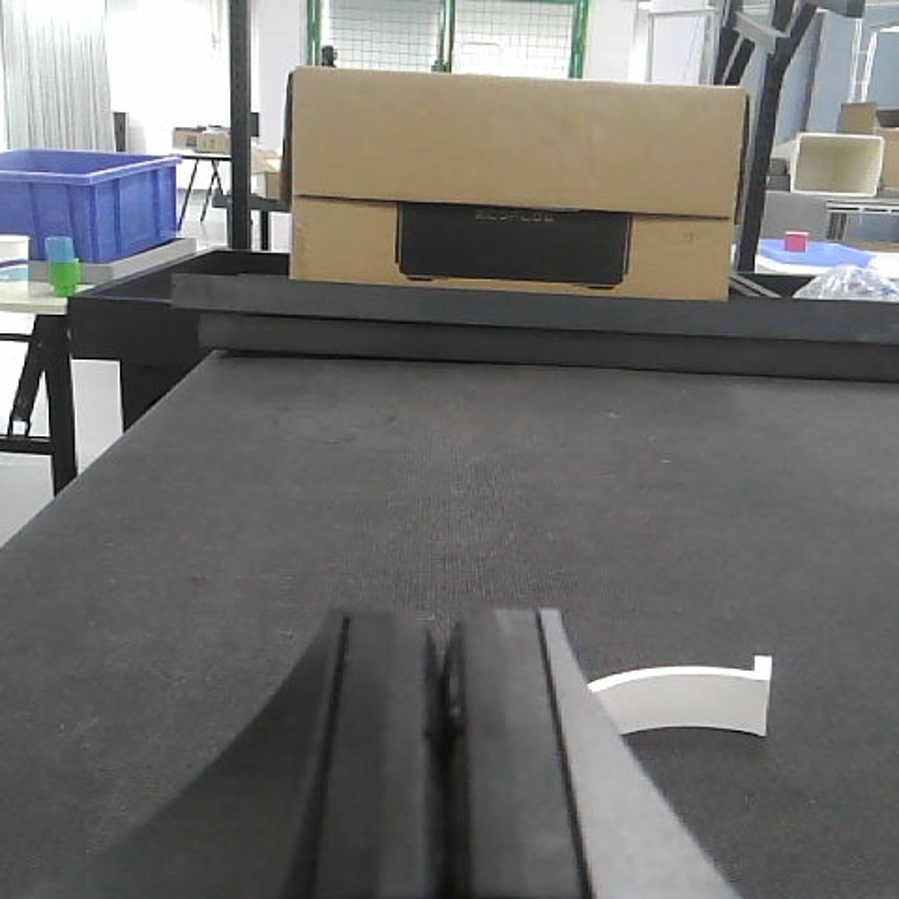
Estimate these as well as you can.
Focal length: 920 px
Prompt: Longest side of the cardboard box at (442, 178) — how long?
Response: 45.8 cm

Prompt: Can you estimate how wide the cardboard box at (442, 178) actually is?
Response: 20.9 cm

